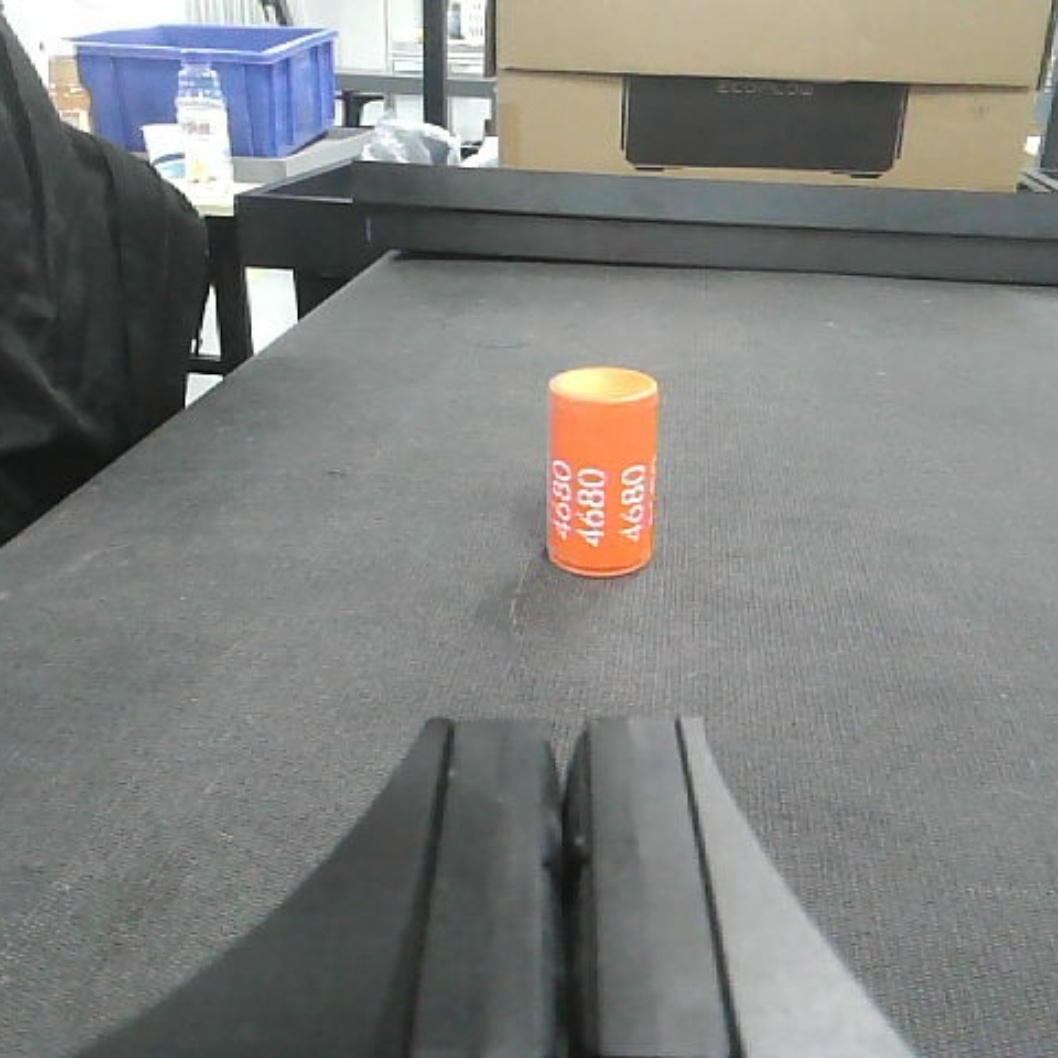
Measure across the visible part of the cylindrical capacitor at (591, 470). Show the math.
Actual span ≈ 4.3 cm
Edges: (550, 470), (656, 472)
Span in pixels = √((656 − 550)² + (472 − 470)²) = 106 px
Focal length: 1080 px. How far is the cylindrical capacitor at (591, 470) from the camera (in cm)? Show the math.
Distance from the camera = focal length × actual span ÷ span in pixels = 1080 × 4.3 ÷ 106 = 43.8 cm
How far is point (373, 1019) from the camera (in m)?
0.067
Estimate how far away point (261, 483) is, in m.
0.551
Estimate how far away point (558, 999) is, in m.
0.075
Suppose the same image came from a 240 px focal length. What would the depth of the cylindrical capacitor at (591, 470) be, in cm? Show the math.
Distance from the camera = focal length × actual span ÷ span in pixels = 240 × 4.3 ÷ 106 = 9.7 cm
